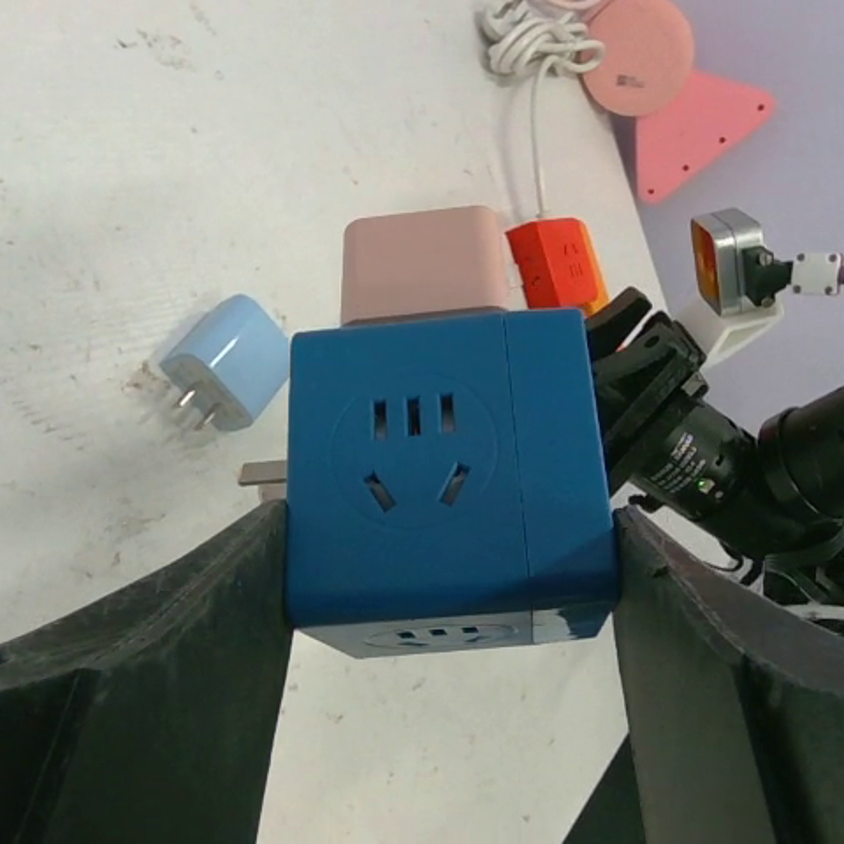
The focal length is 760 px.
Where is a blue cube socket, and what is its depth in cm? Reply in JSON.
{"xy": [451, 528], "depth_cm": 13.2}
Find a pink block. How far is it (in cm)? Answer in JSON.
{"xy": [720, 109], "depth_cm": 73.1}
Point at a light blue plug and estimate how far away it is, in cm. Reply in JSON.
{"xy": [224, 368], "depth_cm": 31.2}
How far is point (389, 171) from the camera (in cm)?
46.7
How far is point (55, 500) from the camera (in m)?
0.276
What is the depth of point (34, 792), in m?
0.062
